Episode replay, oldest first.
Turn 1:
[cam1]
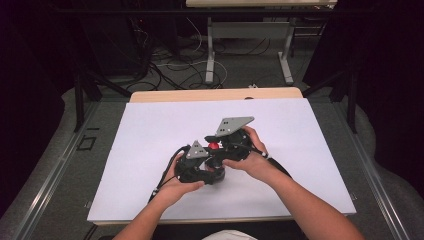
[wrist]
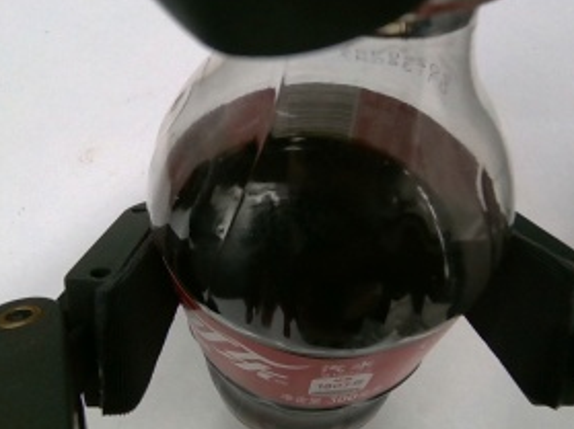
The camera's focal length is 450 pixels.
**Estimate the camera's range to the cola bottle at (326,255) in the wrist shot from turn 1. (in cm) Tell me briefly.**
Maybe 6.7 cm.

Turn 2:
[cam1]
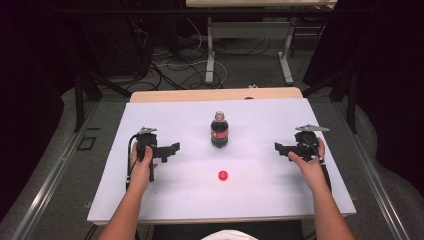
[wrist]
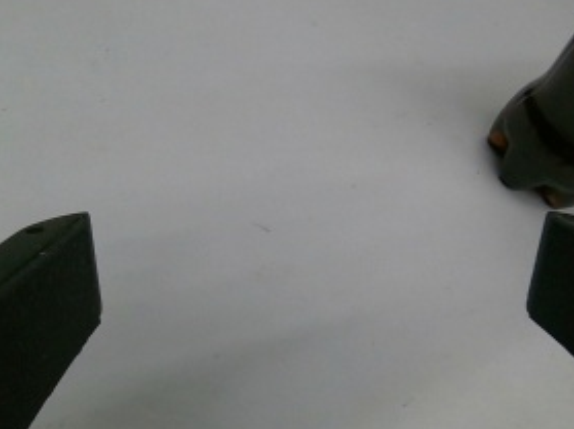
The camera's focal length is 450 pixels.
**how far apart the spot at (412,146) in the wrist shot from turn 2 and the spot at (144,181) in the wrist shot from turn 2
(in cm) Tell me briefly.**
~12.4 cm

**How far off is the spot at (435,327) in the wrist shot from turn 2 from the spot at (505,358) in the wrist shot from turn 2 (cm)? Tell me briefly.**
Around 3.0 cm.

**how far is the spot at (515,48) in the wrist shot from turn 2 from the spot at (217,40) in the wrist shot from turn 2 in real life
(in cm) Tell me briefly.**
~19.9 cm

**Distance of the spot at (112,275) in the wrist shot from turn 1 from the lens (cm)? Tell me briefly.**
I'd say 7.5 cm.

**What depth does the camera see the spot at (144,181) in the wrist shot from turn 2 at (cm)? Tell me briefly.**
That's 16.1 cm.

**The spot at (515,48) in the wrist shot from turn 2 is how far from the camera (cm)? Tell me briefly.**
The depth is 29.0 cm.

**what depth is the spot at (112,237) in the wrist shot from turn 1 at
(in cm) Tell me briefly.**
It's 8.7 cm away.

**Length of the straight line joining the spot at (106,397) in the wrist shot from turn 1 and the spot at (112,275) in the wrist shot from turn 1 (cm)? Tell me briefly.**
~2.2 cm

